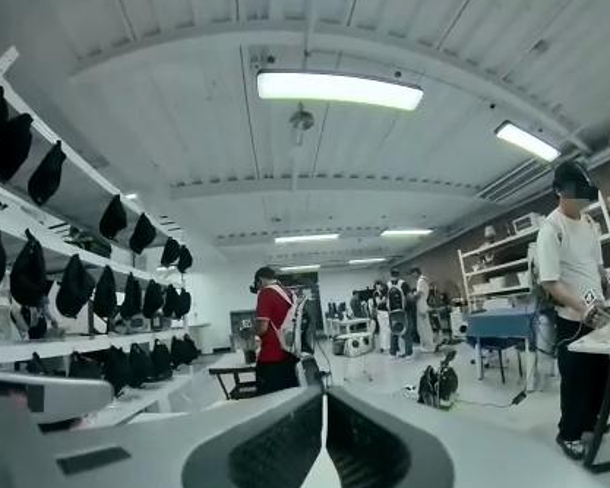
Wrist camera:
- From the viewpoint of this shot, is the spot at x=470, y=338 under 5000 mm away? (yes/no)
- Yes.
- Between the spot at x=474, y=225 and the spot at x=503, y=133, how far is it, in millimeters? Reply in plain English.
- A string stretched from the spot at x=503, y=133 to the spot at x=474, y=225 would measure 2899 mm.
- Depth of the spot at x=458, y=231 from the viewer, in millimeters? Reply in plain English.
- In this image, the depth of the spot at x=458, y=231 is roughly 4195 mm.
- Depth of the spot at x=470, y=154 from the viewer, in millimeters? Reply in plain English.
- The range from the camera to the spot at x=470, y=154 is 2543 mm.
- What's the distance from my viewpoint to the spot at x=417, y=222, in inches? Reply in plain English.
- Along the camera's viewing axis, the spot at x=417, y=222 is 181.1 in out.
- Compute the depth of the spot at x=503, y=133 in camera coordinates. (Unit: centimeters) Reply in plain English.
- The camera is separated from the spot at x=503, y=133 by 162.1 cm.
